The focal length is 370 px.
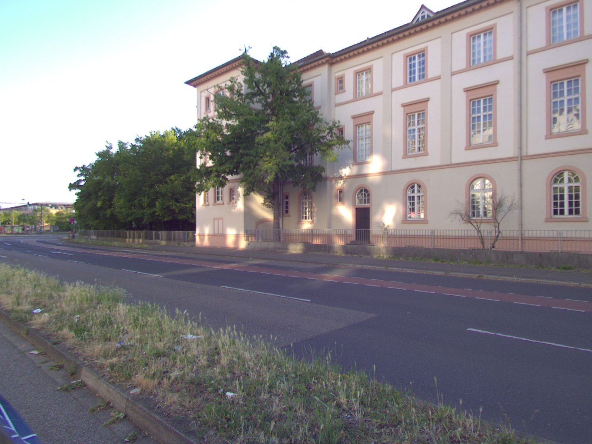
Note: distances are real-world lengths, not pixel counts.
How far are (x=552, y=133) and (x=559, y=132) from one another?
0.26 m

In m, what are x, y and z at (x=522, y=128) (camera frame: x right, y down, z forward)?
(10.91, -4.37, 17.91)

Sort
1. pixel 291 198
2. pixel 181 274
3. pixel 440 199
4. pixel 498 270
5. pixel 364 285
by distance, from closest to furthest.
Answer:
pixel 364 285, pixel 181 274, pixel 498 270, pixel 440 199, pixel 291 198

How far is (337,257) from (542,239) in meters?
9.51

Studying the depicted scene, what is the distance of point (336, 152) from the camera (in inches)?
996

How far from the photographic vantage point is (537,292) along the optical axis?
9330 millimetres

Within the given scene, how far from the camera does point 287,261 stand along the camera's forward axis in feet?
59.7

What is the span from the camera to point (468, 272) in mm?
13256

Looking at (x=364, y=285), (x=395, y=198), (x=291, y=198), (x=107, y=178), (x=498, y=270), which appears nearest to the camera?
(x=364, y=285)

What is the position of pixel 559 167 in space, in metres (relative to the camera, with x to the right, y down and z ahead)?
(11.92, -2.43, 16.85)

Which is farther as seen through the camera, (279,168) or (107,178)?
(107,178)

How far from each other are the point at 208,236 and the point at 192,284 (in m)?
18.1

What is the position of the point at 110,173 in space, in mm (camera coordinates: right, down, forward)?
(-19636, -4979, 38657)

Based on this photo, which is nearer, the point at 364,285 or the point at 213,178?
the point at 364,285

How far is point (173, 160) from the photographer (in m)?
35.0

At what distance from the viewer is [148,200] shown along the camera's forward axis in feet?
111

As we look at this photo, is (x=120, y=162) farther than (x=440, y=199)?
Yes

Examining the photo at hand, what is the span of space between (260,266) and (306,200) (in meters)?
11.6

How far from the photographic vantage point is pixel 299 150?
78.0 feet

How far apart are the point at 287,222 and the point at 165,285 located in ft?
59.4

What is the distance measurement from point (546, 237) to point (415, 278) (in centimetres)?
907

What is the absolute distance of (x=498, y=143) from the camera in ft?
61.1

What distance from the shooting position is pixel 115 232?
43.7 metres
